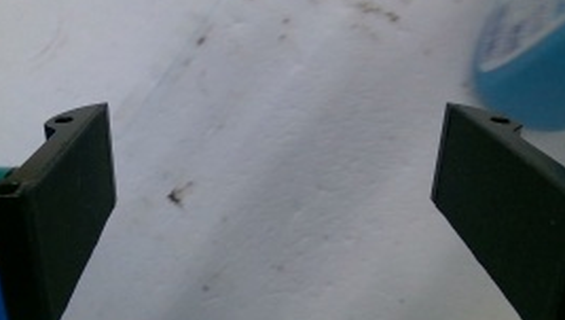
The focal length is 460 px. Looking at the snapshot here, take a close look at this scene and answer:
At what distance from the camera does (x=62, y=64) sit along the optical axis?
0.220 metres

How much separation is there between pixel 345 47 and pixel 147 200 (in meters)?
0.117

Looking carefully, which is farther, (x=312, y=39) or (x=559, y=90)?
(x=312, y=39)

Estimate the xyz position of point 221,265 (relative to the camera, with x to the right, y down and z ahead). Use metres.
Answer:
(-0.028, 0.047, 0.209)

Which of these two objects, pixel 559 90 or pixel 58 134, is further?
pixel 559 90

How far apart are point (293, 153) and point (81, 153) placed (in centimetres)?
13.1

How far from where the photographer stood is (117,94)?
21.8 centimetres

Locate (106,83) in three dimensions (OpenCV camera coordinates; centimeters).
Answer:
(-8.7, -3.8, 21.8)

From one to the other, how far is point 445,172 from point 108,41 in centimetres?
17.5

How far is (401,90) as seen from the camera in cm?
21.0

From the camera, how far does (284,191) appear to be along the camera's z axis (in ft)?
0.689

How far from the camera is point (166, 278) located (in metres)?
0.210

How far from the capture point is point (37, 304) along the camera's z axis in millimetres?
73

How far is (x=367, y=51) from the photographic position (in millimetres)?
212

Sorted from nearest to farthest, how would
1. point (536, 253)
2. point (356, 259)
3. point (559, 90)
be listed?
point (536, 253)
point (559, 90)
point (356, 259)

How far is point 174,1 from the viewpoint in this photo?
8.63 inches

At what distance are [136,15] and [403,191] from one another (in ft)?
0.498

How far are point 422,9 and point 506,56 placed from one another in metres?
0.054

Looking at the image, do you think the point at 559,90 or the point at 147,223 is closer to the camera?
the point at 559,90

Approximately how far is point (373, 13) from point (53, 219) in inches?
6.99

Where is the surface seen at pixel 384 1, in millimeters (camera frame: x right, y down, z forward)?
(47, -74, 213)

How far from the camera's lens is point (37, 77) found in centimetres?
22.1

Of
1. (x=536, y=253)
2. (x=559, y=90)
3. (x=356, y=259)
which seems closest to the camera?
(x=536, y=253)
